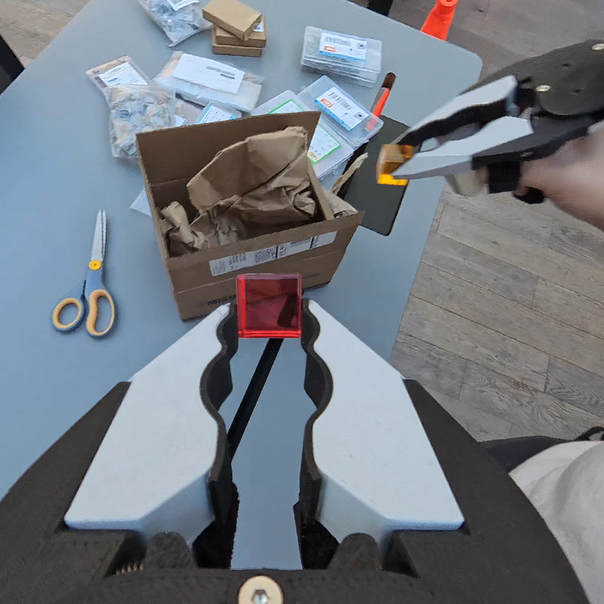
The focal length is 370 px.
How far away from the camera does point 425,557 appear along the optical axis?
5.6 centimetres

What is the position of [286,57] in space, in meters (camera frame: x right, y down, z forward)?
(-0.037, -0.468, 0.785)

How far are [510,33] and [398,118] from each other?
213.2 cm

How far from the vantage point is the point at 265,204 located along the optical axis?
44.6cm

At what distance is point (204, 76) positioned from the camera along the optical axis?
693mm

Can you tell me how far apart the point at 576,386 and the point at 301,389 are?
145.4 cm

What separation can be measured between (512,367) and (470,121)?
138.0 centimetres

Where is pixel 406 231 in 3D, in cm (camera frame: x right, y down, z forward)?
(17.5, -11.3, 67.4)

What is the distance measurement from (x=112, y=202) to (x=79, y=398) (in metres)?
0.308

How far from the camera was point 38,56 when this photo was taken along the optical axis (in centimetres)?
67.2

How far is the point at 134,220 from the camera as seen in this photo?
580 millimetres

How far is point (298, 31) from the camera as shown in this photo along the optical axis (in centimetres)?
82.2

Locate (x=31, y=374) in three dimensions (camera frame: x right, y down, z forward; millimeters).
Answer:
(-360, 98, 458)

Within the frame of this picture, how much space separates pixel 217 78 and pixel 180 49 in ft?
0.400

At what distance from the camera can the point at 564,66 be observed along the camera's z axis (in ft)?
1.037

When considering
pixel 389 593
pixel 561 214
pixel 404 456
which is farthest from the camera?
pixel 561 214

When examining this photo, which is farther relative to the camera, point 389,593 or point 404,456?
point 404,456

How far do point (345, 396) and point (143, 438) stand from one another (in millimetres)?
47

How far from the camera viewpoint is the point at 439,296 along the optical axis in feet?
5.103

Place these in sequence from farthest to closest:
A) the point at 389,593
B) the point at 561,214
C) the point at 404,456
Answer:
the point at 561,214
the point at 404,456
the point at 389,593

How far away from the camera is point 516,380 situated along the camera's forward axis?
4.810 ft
